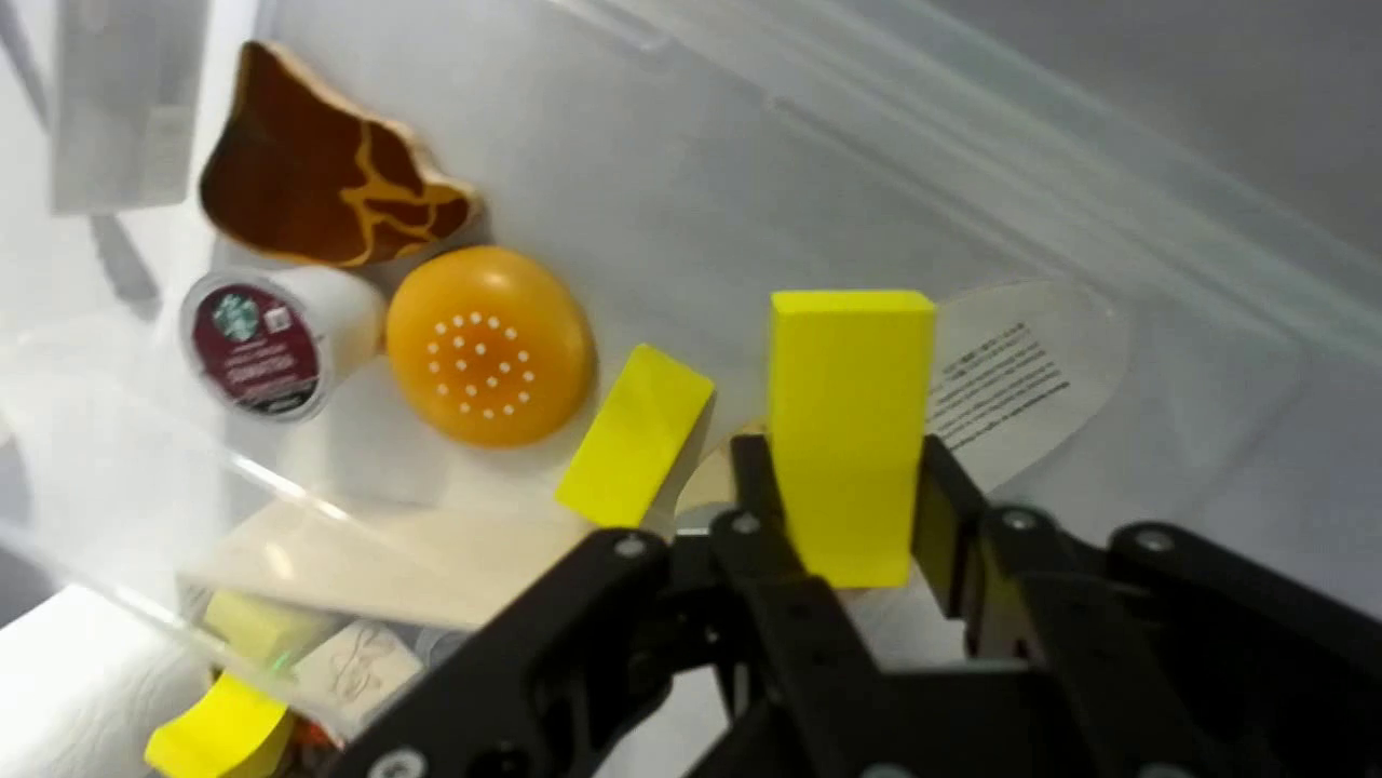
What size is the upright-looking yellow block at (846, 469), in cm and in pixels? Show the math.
Real span ~ 6.2 cm
Endpoints: (842, 586), (854, 291)
Span in pixels = sqrt((854 - 842)**2 + (586 - 291)**2) = 295 px
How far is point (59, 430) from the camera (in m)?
0.34
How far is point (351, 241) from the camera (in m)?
0.26
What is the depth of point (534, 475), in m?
0.30
